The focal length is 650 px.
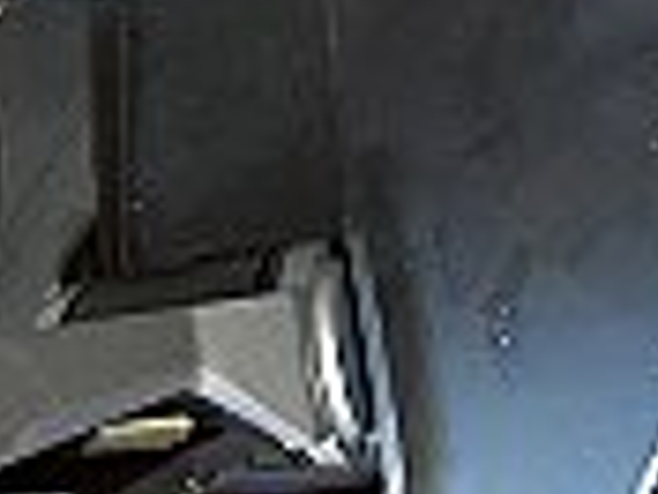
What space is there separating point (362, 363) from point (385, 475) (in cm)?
6.6

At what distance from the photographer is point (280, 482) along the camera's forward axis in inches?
16.92

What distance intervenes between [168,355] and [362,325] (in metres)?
0.171

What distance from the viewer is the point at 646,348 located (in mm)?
357

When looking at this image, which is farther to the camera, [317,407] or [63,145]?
[63,145]

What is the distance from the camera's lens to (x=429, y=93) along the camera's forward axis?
414 millimetres

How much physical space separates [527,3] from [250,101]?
18.8 cm

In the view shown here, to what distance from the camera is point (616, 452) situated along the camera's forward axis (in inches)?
13.89

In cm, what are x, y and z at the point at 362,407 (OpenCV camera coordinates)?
(1.9, 9.0, 36.2)

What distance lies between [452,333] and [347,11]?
0.718ft

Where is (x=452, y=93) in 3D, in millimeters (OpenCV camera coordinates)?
(75, -94, 410)

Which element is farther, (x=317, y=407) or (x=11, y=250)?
(x=11, y=250)

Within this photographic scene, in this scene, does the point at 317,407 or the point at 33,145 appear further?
the point at 33,145

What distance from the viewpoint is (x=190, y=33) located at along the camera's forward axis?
49.0 cm

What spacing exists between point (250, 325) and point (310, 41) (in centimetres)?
24.6

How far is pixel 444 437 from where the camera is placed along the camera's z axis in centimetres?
37.6

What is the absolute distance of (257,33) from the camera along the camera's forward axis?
471mm

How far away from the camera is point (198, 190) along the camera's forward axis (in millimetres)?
459

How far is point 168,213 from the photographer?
18.22 inches

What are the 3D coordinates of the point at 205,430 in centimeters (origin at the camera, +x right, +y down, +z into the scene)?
(-5.4, 8.0, 27.8)

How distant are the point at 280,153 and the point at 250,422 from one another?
8.37 inches
